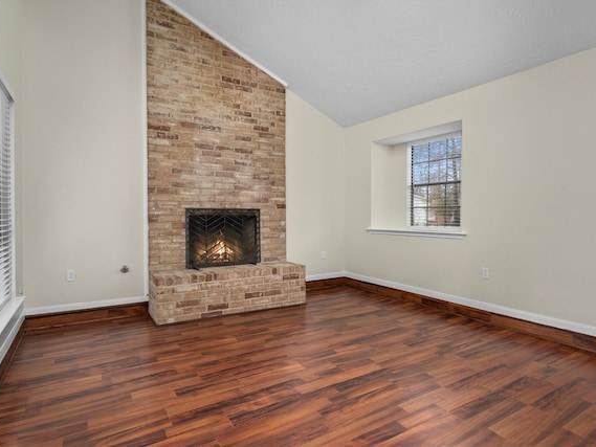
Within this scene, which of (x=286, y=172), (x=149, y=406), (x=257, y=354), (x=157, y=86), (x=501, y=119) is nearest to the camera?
(x=149, y=406)

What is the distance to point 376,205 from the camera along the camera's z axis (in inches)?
201

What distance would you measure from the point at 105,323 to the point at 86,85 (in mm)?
2418

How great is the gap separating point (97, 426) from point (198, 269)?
2.31m

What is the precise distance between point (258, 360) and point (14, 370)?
1678 mm

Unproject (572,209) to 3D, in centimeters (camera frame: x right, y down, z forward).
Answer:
(224, -11, 297)

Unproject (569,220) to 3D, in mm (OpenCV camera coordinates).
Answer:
(2225, -26, 2991)

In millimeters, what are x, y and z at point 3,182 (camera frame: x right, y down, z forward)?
(-2338, -325, 2959)

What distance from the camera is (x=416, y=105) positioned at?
14.3 ft

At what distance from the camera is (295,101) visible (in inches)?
201

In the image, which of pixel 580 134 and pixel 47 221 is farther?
pixel 47 221

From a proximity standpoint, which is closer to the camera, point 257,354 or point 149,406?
point 149,406

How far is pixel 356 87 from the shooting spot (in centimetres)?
445

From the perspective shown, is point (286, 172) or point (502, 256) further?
point (286, 172)

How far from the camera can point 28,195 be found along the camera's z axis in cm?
354

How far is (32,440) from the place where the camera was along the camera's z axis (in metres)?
1.77

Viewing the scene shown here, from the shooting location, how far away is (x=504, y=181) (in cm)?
348

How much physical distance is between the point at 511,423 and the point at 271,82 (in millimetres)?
4391

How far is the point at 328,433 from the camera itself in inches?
70.5

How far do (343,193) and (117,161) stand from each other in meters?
3.06

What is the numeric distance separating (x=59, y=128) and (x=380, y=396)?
12.3 feet

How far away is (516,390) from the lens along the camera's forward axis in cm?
220

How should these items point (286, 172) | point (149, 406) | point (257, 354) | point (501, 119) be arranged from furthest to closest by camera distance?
1. point (286, 172)
2. point (501, 119)
3. point (257, 354)
4. point (149, 406)
